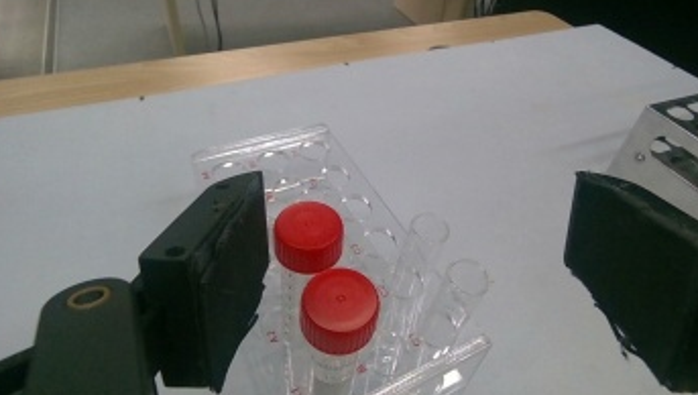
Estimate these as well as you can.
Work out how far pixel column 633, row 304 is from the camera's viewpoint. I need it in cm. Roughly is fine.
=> The camera is separated from pixel column 633, row 304 by 8 centimetres.
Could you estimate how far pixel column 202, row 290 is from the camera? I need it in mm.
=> The estimated depth of pixel column 202, row 290 from the camera is 67 millimetres.
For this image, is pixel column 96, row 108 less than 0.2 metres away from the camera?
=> no
